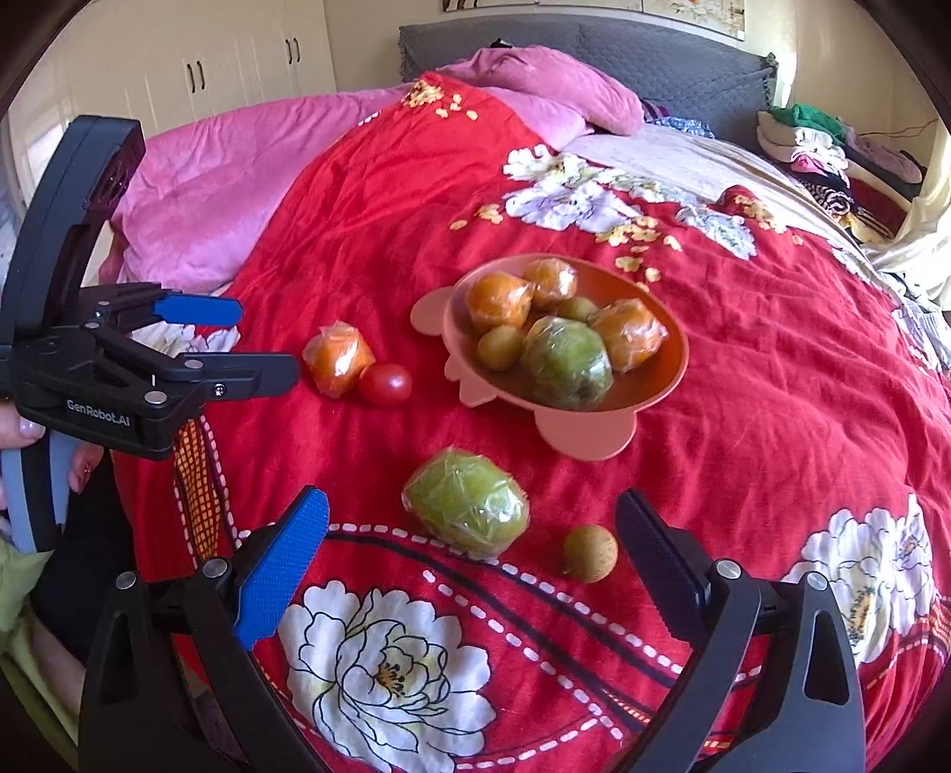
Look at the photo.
Which direction would be a mistaken instruction for sliding from the red tomato at column 384, row 385 over to the green fruit at column 566, row 361 in this image, right or left?
Answer:
left
Which side of the frame, right or left, would you cut away to lose the red tomato at column 384, row 385 while keeping the green fruit at column 566, row 361?
Answer:
left
